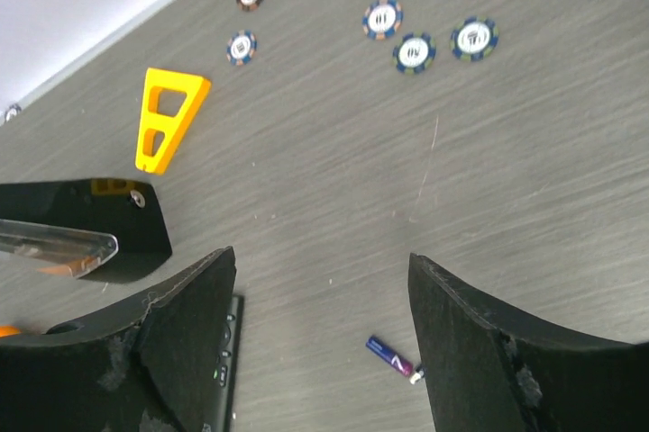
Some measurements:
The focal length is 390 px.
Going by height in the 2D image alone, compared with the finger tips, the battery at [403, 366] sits lower.
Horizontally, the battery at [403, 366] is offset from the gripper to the right.
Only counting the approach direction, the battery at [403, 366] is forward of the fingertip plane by 1.1 inches.
